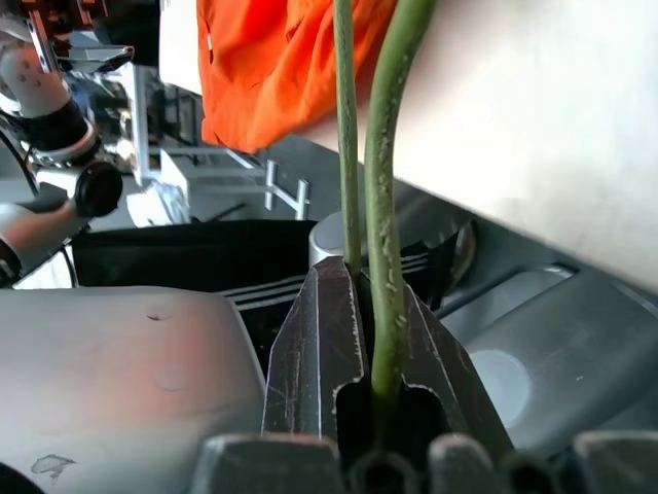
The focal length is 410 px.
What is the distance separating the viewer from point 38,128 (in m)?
0.425

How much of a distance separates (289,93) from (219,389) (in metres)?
0.194

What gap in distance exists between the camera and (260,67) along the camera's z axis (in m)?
0.276

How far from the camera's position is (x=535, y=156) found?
0.390ft

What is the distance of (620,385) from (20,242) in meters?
0.560

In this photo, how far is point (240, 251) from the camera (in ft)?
2.824

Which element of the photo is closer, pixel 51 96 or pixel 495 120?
pixel 495 120

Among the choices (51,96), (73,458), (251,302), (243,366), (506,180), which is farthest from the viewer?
(251,302)

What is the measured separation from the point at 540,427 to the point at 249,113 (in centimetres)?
29.0

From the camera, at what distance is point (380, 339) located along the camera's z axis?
0.061 m

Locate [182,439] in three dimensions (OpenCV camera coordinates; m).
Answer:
(-0.085, 0.116, 0.240)

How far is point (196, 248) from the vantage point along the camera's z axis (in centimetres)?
83.0

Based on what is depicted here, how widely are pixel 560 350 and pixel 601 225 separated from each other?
205mm

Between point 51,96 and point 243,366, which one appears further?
point 51,96

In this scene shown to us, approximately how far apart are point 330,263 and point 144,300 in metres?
0.280

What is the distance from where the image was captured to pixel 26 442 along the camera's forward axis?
0.696 ft

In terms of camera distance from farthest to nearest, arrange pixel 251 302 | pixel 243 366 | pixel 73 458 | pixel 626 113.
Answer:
pixel 251 302, pixel 243 366, pixel 73 458, pixel 626 113

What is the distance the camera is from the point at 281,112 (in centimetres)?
22.7

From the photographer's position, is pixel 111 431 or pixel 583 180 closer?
pixel 583 180

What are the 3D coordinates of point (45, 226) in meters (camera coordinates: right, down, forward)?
(-0.320, -0.020, 0.463)

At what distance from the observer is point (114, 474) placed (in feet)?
0.711

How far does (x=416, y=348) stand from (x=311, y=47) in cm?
17.2

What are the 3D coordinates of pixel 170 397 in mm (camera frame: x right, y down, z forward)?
(-98, 97, 256)
